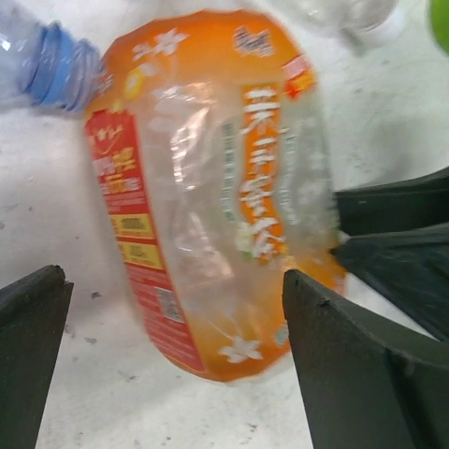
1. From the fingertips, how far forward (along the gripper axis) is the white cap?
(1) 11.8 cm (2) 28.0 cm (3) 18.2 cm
3
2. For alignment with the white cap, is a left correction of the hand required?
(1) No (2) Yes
1
